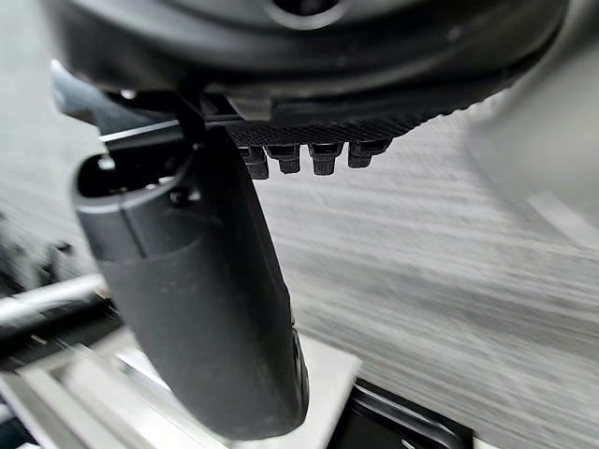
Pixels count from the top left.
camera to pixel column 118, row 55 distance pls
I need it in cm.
About 4.2 cm
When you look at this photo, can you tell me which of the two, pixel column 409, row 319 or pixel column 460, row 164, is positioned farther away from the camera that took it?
Pixel column 409, row 319
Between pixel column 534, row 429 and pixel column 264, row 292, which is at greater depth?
Pixel column 534, row 429
